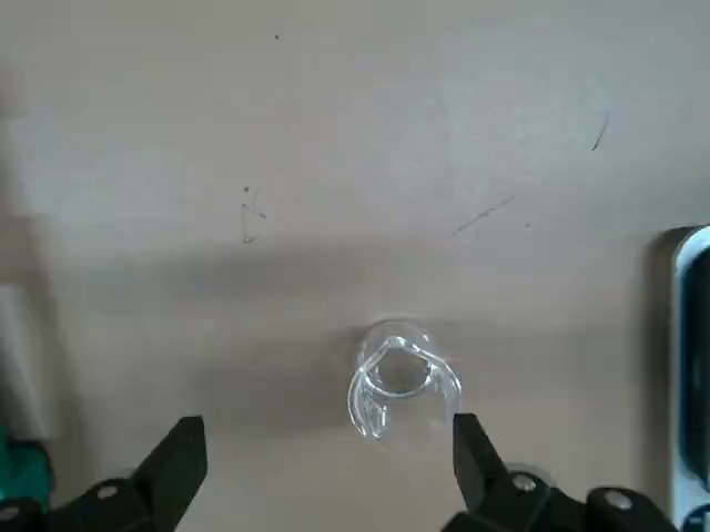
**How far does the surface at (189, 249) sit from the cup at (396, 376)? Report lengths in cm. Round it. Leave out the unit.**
14

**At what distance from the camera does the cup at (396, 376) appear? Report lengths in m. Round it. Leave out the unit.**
0.25

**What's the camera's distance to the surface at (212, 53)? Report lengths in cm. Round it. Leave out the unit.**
23

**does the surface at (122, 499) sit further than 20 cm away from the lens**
Nope

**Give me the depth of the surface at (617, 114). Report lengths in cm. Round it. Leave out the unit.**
22

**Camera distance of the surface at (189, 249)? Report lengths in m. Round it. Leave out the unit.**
0.25

